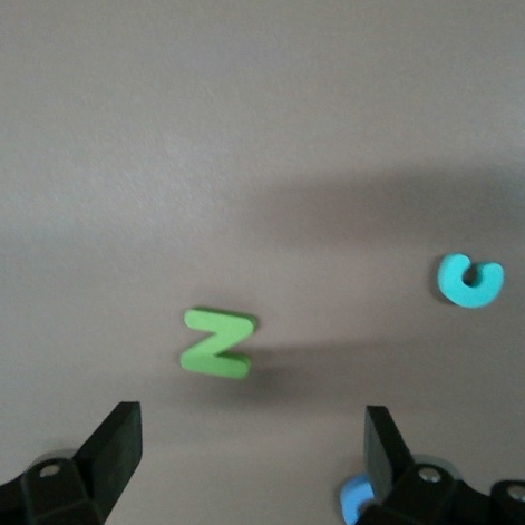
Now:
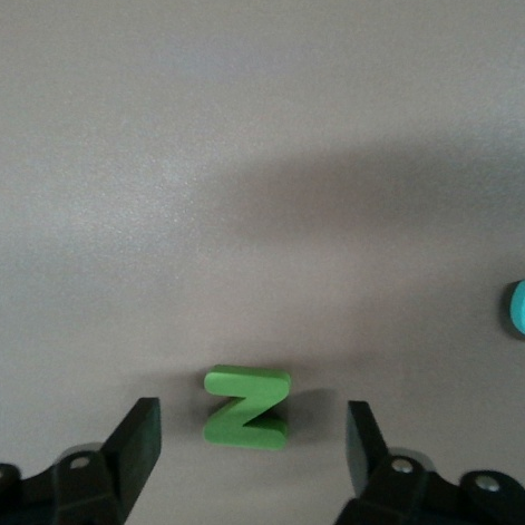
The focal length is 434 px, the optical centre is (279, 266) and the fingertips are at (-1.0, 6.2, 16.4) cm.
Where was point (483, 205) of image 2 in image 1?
[421, 191]
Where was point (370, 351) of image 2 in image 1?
[323, 305]
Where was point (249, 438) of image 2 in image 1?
[218, 366]
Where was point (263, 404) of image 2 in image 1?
[231, 339]
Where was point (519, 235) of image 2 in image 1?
[448, 217]
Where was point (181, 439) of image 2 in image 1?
[162, 366]
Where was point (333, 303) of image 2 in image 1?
[296, 267]
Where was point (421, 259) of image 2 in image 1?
[370, 236]
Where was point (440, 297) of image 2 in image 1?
[382, 264]
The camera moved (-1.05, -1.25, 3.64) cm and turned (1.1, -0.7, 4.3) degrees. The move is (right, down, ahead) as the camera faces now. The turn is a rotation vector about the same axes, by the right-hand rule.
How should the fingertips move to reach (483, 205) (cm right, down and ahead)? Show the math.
In image 1: (421, 191)
Lens distortion: small
With the camera's turn undone = (421, 191) rotated by (-1.1, 0.7, -4.3) degrees = (421, 189)
Parallax in x = 421 - 483 = -62 px
Pixels from centre = 421 - 279 = 142 px
Depth = (focal length × move right - pixels from centre × move ahead) / parallax = (434 × (-1.05) - 142 × 3.64) / (-62) = (-455.7 - 516.88) / (-62) = -972.58 / (-62) = 15.7 cm
Right of the camera = (x - centre x) × depth / focal length = (483 - 279) × 15.7 / 434 = 7.4 cm
Down from the camera = (y - centre y) × depth / focal length = (205 - 266) × 15.7 / 434 = -2.2 cm
From the fingertips = (right, down, depth) - fingertips = (7.4, -2.2, 15.7) - (-1.0, 6.2, 16.4) = (8.4, -8.4, -0.7) cm
Between the fingers? no
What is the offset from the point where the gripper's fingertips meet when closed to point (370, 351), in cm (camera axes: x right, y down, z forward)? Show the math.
In image 1: (323, 305)
Lens distortion: small
With the camera's turn undone = (323, 305) rotated by (-1.1, 0.7, -4.3) degrees = (332, 310)
Parallax in y = 310 - 351 = -41 px
Pixels from centre = 310 - 266 = 44 px
Depth = (focal length × move down - pixels from centre × move ahead) / parallax = (434 × (-1.25) - 44 × 3.64) / (-41) = (-542.5 - 160.16) / (-41) = -702.66 / (-41) = 17.1 cm
Right of the camera = (x - centre x) × depth / focal length = (370 - 279) × 17.1 / 434 = 3.6 cm
Down from the camera = (y - centre y) × depth / focal length = (351 - 266) × 17.1 / 434 = 3.3 cm
From the fingertips = (right, down, depth) - fingertips = (3.6, 3.3, 17.1) - (-1.0, 6.2, 16.4) = (4.6, -2.9, 0.7) cm
Between the fingers? no
